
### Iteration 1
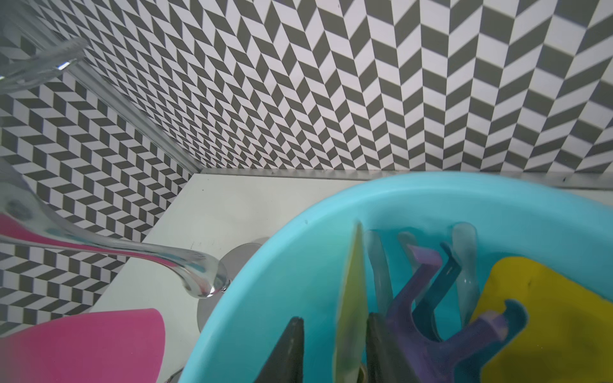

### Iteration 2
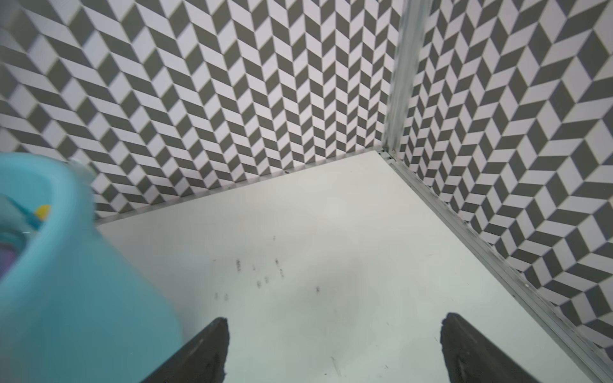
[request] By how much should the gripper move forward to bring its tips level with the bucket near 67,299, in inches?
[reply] 0.3
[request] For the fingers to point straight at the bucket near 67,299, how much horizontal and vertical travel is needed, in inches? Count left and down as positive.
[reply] [5.0, -0.1]
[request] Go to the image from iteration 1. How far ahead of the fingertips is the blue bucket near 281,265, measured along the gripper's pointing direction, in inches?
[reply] 1.5
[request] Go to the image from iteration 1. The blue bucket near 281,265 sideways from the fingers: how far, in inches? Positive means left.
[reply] 1.1
